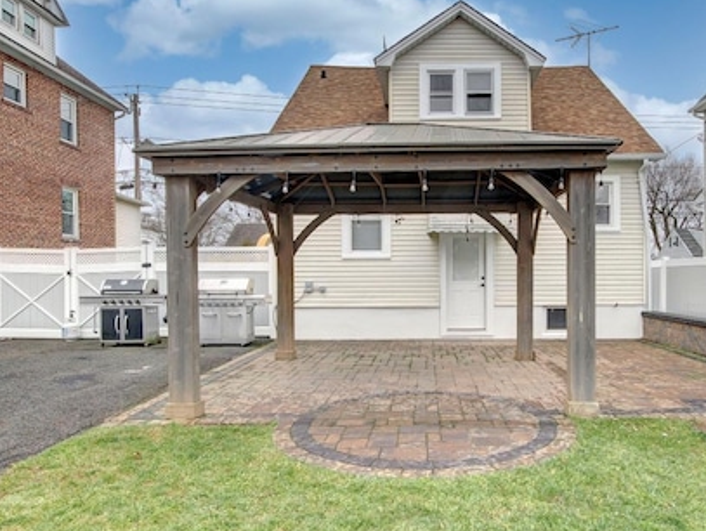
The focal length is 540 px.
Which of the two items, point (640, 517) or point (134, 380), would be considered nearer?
point (640, 517)

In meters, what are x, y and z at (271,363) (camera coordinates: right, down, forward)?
(-1.21, 1.54, 8.61)

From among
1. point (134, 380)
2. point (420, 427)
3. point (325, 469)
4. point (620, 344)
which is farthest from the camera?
point (620, 344)

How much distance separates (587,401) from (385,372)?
317 cm

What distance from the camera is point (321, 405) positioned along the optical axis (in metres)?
5.91

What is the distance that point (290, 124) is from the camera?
12.2 m

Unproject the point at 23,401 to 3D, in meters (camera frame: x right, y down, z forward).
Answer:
(-3.70, 1.57, 6.71)

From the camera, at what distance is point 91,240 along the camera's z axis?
59.7ft

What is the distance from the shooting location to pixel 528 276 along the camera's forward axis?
8.04 m

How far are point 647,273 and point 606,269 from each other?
906mm

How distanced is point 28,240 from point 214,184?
12.0 m

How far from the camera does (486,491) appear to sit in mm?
3464

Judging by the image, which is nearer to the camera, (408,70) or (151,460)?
(151,460)

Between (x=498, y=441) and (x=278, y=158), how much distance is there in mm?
3427

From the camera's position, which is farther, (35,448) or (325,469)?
(35,448)

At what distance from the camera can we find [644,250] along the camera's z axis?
1080 cm

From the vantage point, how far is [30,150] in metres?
15.9

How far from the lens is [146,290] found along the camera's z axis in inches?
438

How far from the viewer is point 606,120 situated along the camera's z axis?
11.3 metres

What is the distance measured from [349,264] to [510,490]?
26.8ft

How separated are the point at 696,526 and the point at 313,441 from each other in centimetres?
299

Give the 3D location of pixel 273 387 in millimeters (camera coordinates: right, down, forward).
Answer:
(-950, 1534, 6868)

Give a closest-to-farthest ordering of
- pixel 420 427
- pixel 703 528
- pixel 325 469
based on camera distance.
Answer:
pixel 703 528 < pixel 325 469 < pixel 420 427
